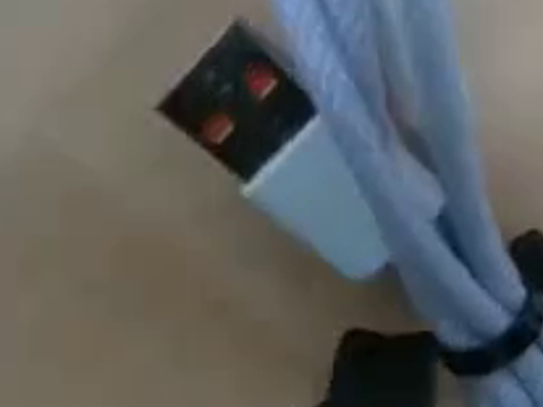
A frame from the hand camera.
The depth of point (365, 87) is nine centimetres.
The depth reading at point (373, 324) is ten centimetres.
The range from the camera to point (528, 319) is nine centimetres.
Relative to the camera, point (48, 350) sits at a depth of ten centimetres.
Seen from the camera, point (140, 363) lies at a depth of ten centimetres.
